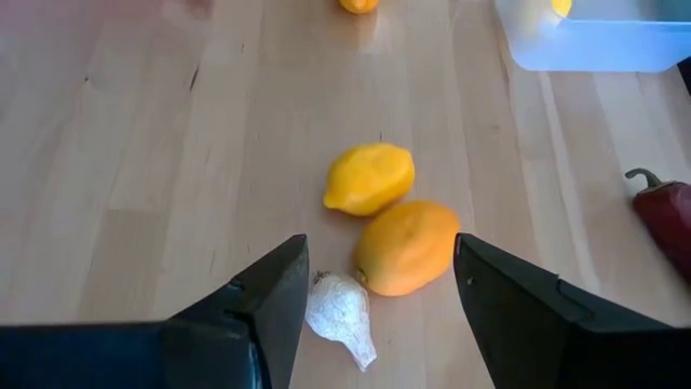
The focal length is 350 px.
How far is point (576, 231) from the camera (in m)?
0.283
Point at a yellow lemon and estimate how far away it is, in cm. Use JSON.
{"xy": [368, 178], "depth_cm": 23.7}
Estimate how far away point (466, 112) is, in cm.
31.6
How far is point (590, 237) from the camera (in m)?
0.282
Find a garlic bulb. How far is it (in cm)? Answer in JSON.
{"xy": [340, 313], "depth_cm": 21.0}
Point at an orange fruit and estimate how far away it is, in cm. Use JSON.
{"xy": [408, 245], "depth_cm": 21.3}
